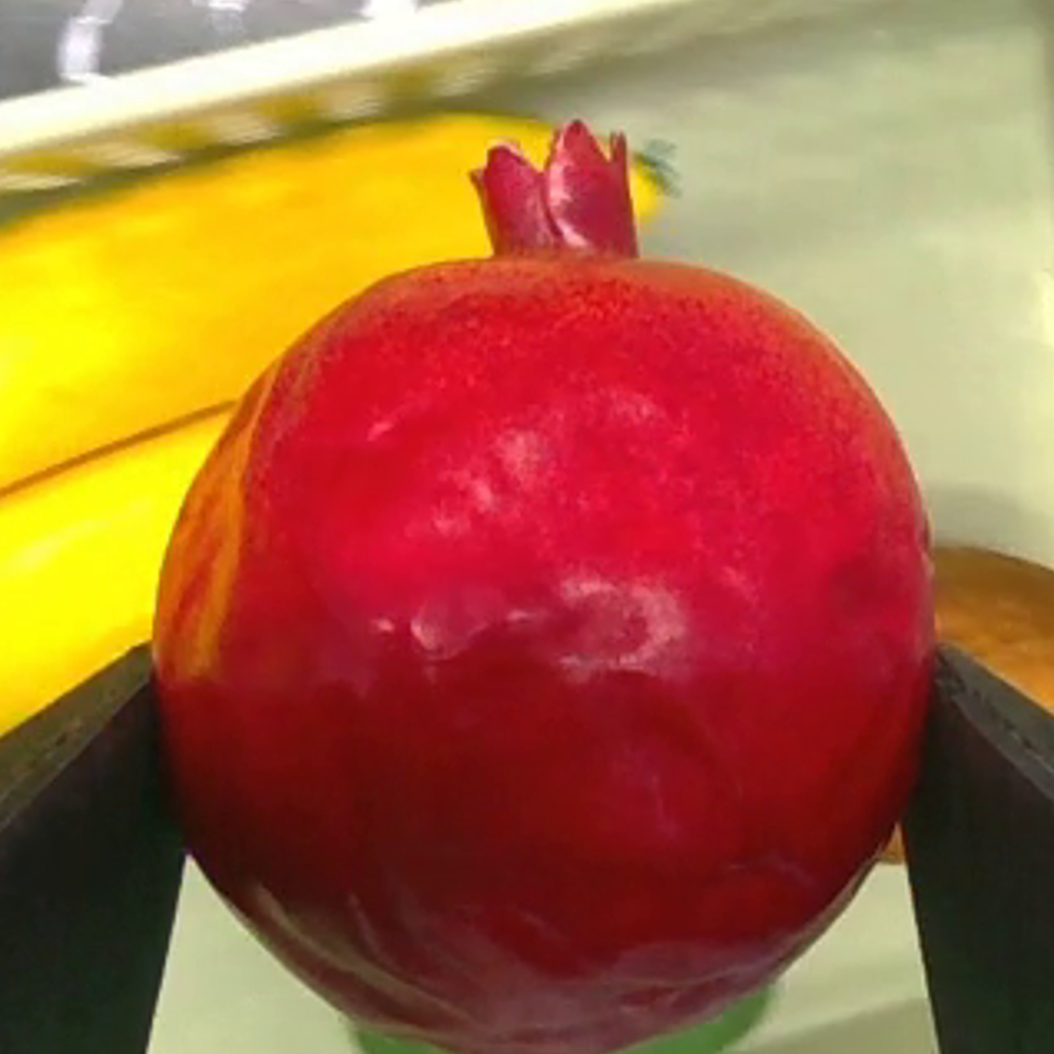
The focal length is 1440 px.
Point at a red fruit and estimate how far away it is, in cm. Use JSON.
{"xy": [548, 614], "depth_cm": 10.4}
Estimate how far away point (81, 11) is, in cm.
22.7
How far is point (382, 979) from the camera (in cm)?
11.6
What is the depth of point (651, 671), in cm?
10.5
